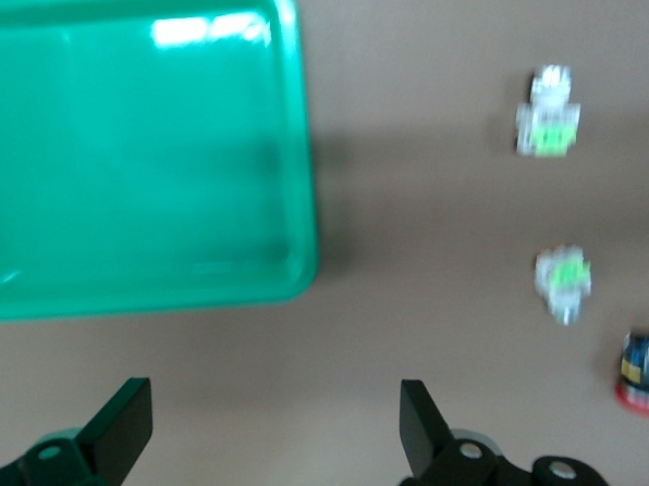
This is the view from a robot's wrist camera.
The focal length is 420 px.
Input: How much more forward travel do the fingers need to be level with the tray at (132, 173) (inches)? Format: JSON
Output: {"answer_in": 8}
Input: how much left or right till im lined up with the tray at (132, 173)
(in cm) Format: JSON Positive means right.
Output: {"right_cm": -14}
